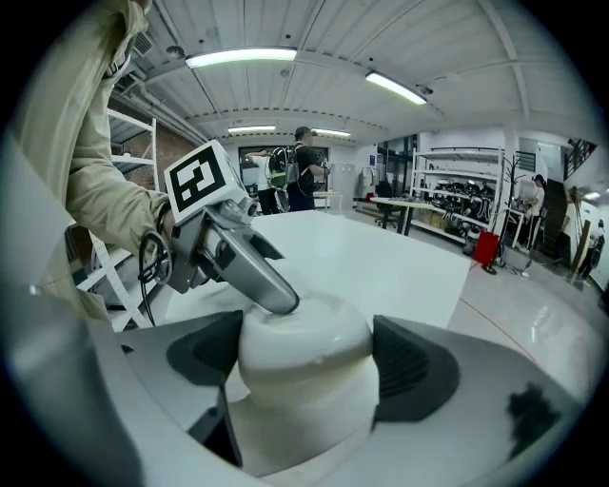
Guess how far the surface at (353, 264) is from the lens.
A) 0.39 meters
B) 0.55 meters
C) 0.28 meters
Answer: C
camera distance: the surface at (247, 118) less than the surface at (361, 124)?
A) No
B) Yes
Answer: B
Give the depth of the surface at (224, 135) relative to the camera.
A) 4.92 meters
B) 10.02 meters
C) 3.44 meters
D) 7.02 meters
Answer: C
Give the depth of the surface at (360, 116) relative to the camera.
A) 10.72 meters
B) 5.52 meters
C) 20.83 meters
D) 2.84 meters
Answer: D
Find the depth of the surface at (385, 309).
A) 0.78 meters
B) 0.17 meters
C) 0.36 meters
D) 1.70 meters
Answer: B
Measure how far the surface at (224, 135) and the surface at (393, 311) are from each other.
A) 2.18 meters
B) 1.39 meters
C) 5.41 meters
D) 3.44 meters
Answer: C
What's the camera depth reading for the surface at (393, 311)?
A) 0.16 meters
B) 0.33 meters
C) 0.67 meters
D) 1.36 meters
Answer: A
